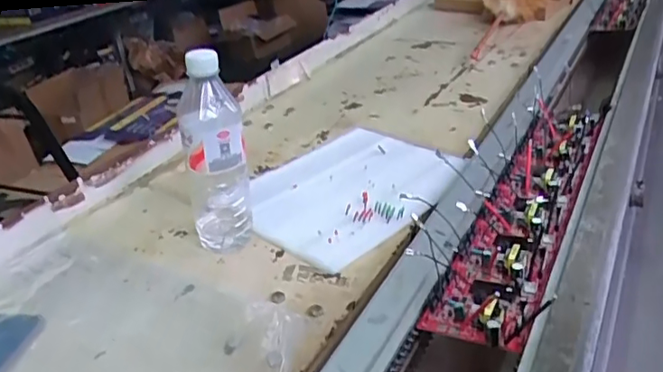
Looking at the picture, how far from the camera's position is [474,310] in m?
0.53

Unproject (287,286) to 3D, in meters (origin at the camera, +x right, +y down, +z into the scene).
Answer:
(-0.046, 0.106, 0.610)

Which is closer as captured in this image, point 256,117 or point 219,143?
point 219,143

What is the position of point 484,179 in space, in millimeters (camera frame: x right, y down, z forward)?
(187, -8, 711)

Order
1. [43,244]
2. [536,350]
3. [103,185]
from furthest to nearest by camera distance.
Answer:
[103,185] > [43,244] > [536,350]

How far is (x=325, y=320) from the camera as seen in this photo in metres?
0.57

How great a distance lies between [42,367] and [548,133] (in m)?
0.69

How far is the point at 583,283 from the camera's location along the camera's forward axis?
0.53 m

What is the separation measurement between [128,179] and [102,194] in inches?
1.65

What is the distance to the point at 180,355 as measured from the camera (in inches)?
20.75

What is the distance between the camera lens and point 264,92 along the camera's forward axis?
1024 millimetres

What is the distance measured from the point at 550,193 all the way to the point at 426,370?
24.3cm

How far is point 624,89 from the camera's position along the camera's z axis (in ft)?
3.15

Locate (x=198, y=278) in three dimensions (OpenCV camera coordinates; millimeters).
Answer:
(-142, 99, 621)

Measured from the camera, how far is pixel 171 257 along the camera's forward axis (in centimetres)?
66.0

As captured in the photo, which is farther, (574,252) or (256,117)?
(256,117)

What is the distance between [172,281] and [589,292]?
1.357ft

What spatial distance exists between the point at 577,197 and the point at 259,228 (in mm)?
373

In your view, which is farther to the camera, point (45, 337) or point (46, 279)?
point (46, 279)

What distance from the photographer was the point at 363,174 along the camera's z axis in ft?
2.64

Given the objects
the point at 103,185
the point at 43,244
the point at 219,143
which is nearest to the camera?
the point at 219,143

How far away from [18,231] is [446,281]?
48.8 cm

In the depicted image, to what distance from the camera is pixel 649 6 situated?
139.9 centimetres
